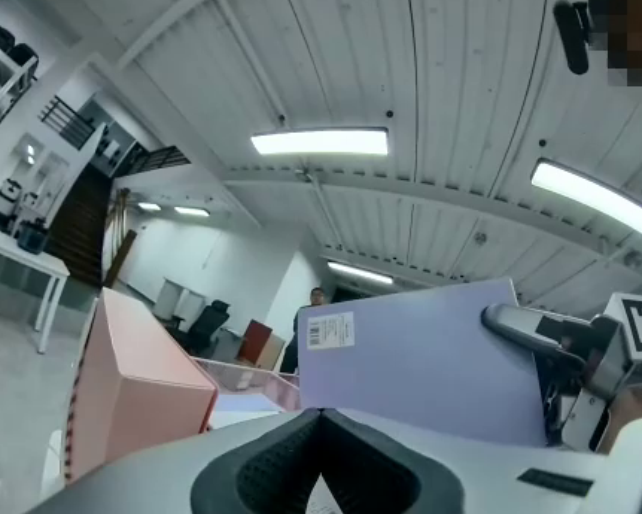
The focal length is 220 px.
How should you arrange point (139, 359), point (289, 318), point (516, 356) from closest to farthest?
point (139, 359), point (516, 356), point (289, 318)

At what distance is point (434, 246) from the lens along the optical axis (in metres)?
3.04

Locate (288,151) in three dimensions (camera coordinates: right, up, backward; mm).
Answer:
(-278, 924, -1909)

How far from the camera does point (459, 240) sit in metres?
2.68

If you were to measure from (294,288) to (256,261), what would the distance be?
2.647 ft

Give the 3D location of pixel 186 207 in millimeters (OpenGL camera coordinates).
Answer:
(-2894, 1154, -4536)

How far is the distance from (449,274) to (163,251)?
230.15 inches

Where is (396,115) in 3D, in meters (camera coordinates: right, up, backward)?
(0.600, 1.157, -1.678)

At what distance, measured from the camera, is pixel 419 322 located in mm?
224

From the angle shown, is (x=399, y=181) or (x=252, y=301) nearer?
(x=399, y=181)

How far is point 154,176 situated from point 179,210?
3.111 feet

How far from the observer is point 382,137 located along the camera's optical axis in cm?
147.1

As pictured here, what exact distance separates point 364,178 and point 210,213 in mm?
3615

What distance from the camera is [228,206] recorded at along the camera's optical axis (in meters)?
4.32

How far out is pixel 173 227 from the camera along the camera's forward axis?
4.80 metres

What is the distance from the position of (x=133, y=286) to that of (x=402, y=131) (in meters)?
5.91

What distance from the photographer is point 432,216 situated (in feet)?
8.38

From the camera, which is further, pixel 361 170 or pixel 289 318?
pixel 289 318

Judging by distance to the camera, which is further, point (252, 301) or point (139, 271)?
point (139, 271)

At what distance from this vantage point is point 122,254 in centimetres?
340.0

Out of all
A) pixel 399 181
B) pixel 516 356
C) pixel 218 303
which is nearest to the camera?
pixel 516 356

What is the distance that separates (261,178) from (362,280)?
2.84 meters

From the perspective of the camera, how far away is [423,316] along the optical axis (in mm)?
225
